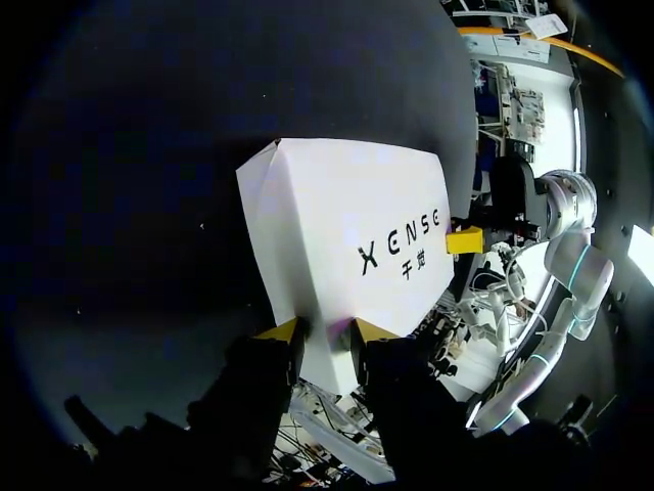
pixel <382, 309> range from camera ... 12.5 cm.
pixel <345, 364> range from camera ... 10.9 cm.
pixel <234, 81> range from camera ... 9.0 cm.
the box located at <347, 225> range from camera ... 10.3 cm.
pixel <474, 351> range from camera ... 389.5 cm.
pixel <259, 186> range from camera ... 9.7 cm.
